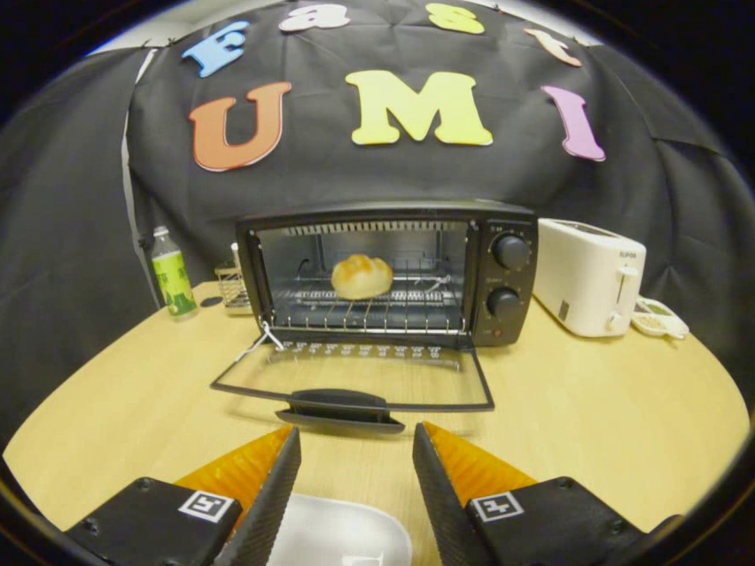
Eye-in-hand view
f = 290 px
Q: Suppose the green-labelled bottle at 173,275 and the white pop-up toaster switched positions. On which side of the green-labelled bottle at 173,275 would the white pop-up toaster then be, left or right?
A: Left.
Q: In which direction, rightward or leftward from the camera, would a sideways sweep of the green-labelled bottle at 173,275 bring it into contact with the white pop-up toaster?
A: Rightward.
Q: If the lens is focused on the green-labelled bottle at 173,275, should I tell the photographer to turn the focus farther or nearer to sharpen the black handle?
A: Nearer.
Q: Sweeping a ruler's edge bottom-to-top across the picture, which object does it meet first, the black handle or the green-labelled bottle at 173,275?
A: The black handle.
